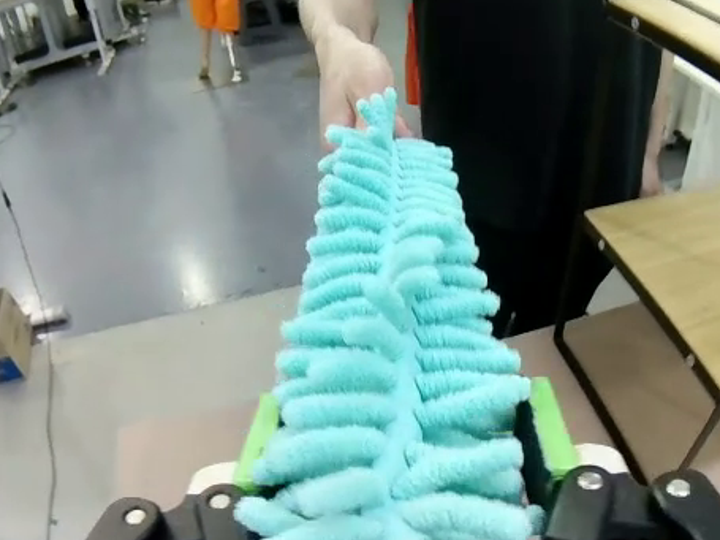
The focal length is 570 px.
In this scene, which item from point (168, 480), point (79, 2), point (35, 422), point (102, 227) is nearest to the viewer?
point (168, 480)

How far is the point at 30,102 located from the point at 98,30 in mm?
787

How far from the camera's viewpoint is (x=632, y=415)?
479mm

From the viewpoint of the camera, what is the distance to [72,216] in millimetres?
2413

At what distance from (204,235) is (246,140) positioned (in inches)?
29.65

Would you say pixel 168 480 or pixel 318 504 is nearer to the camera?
pixel 318 504

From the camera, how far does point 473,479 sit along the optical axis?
10.9 centimetres

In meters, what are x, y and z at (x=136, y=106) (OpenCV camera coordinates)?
(-1.367, -0.984, 3.229)

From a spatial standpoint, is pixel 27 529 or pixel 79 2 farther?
pixel 79 2

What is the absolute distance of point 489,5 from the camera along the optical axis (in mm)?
578

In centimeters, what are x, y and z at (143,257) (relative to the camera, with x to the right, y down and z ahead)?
(-84.3, -4.3, 212.7)

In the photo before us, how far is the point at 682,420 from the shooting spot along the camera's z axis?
46.6 centimetres

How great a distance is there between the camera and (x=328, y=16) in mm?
524

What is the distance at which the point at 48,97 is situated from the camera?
365.6 centimetres

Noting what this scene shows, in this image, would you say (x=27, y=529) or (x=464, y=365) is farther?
(x=27, y=529)

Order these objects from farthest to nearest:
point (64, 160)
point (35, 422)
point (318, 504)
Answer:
1. point (64, 160)
2. point (35, 422)
3. point (318, 504)

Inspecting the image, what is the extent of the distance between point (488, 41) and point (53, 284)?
201.8 cm

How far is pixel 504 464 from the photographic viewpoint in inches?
4.36

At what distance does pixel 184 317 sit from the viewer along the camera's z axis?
1.861 meters

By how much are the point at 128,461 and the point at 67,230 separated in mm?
2162

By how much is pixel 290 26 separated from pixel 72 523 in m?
3.757

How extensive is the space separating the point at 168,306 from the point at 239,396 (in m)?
0.500

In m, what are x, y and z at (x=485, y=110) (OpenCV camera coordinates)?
(0.150, -0.190, 0.657)
